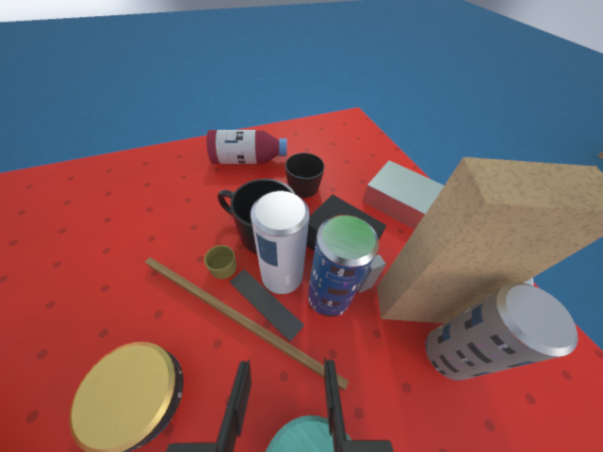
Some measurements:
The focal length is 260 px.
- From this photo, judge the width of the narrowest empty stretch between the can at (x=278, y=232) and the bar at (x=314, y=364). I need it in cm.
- about 4.3 cm
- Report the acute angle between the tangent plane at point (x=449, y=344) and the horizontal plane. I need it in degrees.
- about 90 degrees
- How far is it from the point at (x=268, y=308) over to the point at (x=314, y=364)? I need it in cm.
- about 8.2 cm
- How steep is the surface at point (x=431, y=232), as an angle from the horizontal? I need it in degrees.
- about 90 degrees
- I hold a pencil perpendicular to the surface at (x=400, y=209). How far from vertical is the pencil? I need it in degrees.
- about 90 degrees
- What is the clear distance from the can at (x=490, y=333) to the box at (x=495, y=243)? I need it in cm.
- about 0.7 cm
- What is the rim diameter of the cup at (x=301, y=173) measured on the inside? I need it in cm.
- about 5.9 cm
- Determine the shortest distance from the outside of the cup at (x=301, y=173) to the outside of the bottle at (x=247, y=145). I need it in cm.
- about 3.2 cm
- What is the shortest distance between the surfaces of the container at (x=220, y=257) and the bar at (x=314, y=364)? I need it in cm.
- about 2.3 cm
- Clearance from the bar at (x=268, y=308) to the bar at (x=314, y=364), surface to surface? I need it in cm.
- about 0.5 cm
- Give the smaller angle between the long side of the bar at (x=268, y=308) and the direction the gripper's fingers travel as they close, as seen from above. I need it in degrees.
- about 42 degrees
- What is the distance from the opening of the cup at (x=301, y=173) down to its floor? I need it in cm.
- about 4.4 cm
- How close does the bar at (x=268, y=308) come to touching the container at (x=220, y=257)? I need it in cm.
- about 0.6 cm
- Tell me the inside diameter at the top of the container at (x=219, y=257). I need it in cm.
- about 3.3 cm
